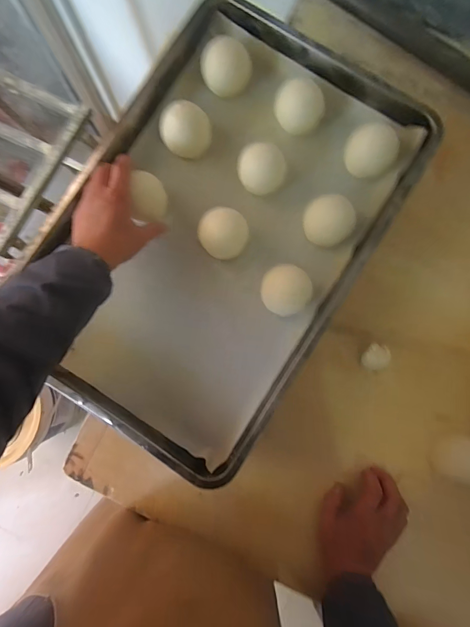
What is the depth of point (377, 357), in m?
0.497
